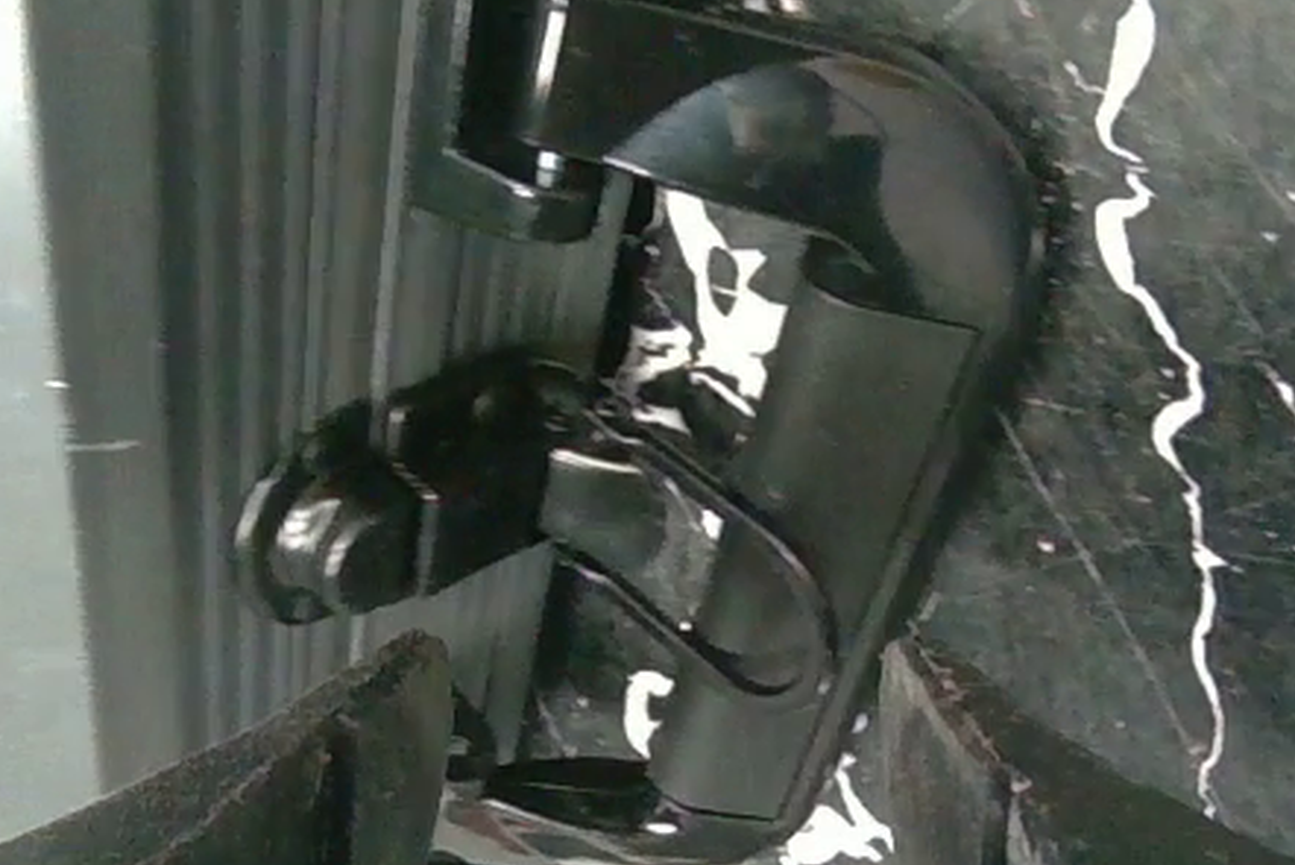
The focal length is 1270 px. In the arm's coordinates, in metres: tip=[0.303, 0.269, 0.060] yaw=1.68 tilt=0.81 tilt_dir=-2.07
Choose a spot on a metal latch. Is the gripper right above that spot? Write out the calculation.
Metal latch: at (801, 124)
Spot straight below the gripper: (771, 591)
Gap right in the image ≈ 0.010 m
Gap up in the image ≈ 0.060 m
Image right, in the arm's axes = (cos(yaw), sin(yaw)) = (cos(1.68), sin(1.68)) = (-0.109, 0.994)
Image up, in the arm's axes = (-sin(yaw), cos(yaw)) = (-0.994, -0.109)
Move = gap right · image right + gap up · image up = 0.010 · (-0.109, 0.994) + 0.060 · (-0.994, -0.109) = (-0.061, 0.003) m
New position = tip + move = (0.303, 0.269) + (-0.061, 0.003) = (0.242, 0.272) m
Length of the move = √((-0.061)² + 0.003²) = 0.061 m
Lined up (within 0.02 m)? 0.061 ≥ 0.02, so no
